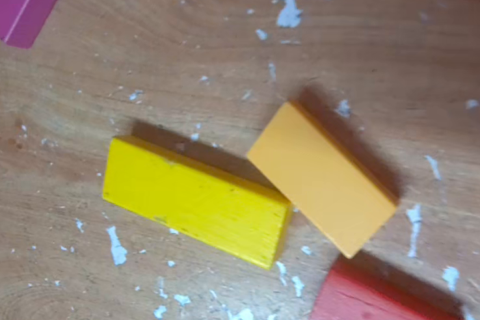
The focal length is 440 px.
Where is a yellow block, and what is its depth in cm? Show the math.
Position in the image: (182, 193)
Endpoints: (107, 160), (282, 235)
Size in the image = sqrt((282 - 107)**2 + (235 - 160)**2) = 190 px
Physical size ~ 9.2 cm
Depth = focal length * physical size / size in the image = 440 * 9.2 / 190 = 21.3 cm
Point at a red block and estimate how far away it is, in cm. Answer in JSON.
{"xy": [373, 318], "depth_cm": 18.4}
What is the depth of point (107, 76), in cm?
21.9
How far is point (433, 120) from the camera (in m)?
0.177
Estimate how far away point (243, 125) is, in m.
0.203
